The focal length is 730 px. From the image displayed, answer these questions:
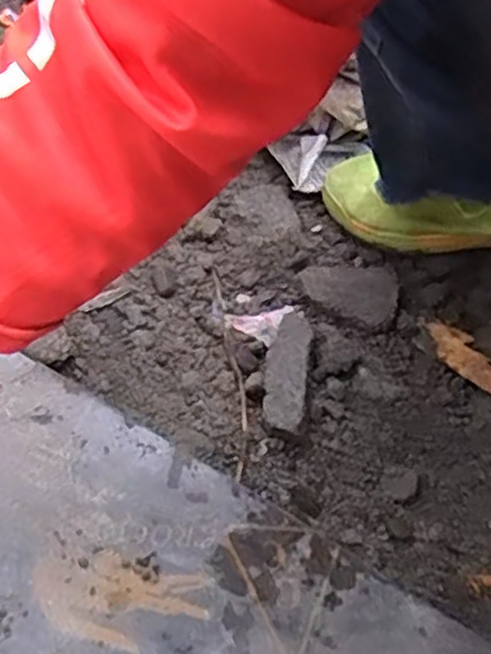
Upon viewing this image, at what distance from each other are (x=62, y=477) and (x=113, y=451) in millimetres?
40

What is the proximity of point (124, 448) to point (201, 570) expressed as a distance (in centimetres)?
9.8

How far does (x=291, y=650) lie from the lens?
0.474 metres

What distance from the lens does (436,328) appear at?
681 millimetres

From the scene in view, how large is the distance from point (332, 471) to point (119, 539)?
0.186 m

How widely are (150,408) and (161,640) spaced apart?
7.30 inches

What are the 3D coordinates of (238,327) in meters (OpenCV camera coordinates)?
(-0.009, 0.000, 0.657)

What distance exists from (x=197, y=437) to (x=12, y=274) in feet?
1.075

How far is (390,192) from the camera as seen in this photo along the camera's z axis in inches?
25.43

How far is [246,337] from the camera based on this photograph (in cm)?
64.7

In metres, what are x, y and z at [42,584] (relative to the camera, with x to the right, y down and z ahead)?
(-0.132, 0.165, 0.458)

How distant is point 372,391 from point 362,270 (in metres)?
0.123

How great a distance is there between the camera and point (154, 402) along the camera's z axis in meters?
0.592

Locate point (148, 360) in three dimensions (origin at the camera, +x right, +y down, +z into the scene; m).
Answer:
(-0.085, 0.028, 0.614)

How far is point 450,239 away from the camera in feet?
2.295

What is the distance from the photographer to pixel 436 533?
56.9cm

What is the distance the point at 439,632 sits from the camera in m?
0.502

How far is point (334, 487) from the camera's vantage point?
57.9 cm
